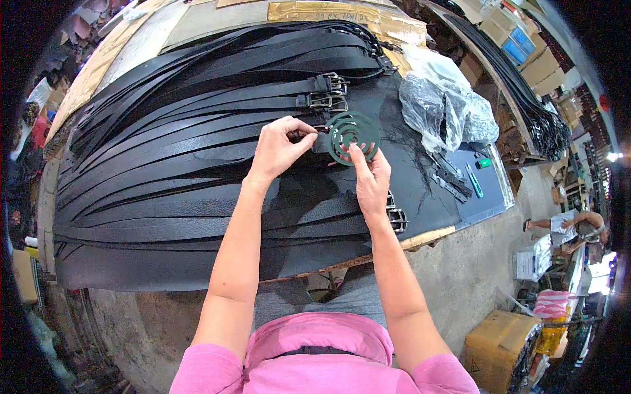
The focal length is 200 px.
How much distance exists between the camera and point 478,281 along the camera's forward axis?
1.166 metres

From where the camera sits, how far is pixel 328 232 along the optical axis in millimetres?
357

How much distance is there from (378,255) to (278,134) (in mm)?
247

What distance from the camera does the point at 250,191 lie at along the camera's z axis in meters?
0.277

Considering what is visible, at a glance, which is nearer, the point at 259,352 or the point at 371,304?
the point at 259,352

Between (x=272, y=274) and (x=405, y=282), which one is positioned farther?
(x=272, y=274)

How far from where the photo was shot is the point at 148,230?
0.314 m

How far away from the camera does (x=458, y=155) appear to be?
0.446m

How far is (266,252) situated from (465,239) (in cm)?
152.5

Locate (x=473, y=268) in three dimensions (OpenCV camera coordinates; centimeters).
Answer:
(122.5, 48.6, 117.3)

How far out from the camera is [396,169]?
41.2 centimetres

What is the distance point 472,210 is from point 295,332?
1.662 ft

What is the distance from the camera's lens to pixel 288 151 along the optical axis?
29.2 centimetres

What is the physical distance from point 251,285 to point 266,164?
191 millimetres

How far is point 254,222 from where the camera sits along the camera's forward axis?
28.9 cm

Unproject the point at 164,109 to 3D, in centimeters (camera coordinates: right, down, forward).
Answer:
(-36.9, -23.4, 34.3)

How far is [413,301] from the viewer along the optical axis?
0.292 m

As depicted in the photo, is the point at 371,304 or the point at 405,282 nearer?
the point at 405,282

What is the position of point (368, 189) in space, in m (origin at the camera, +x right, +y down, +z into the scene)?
(0.077, -0.025, 0.290)

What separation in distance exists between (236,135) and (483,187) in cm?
66.1

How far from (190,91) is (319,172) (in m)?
0.365
